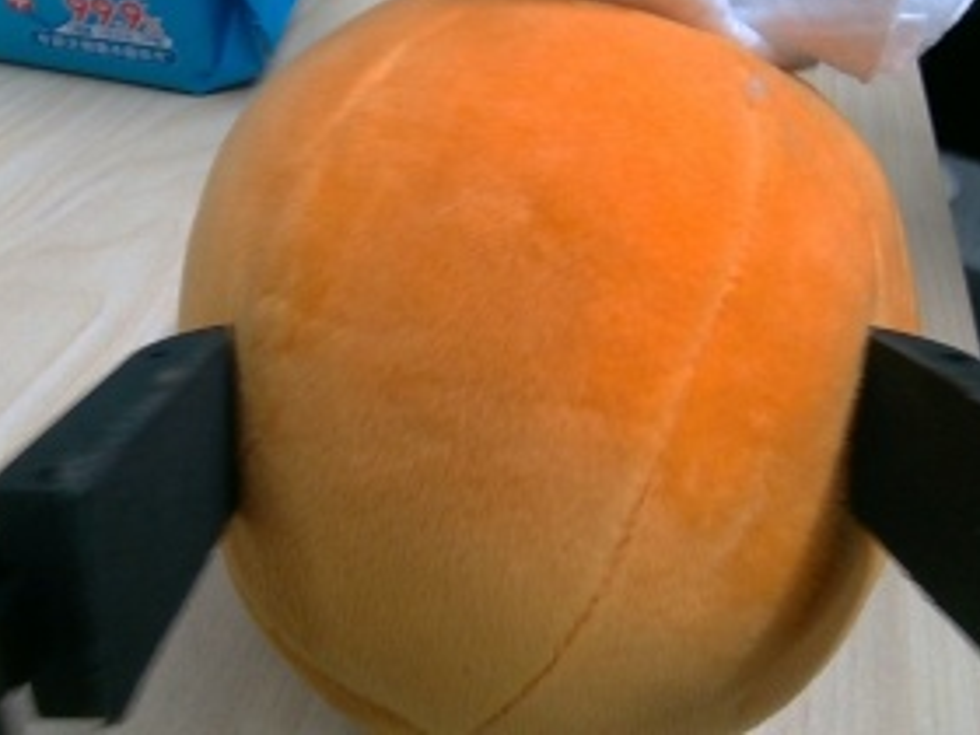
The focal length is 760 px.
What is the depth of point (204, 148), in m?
0.222
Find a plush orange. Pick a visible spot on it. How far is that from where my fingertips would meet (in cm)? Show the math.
Where the fingertips would meet: at (537, 365), depth ≈ 11.4 cm
Plush orange: at (547, 246), depth ≈ 7.7 cm
Ahead = object depth − fingertip depth = 7.7 − 11.4 = -3.7 cm
Right of the fingertips ≈ -0.2 cm
Down from the fingertips ≈ -1.4 cm
Straight-line distance = √(ahead² + right² + down²) = √((-3.7)² + (-0.2)² + (-1.4)²) = 4.0 cm
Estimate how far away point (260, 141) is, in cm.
9.2
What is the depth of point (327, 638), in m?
0.082
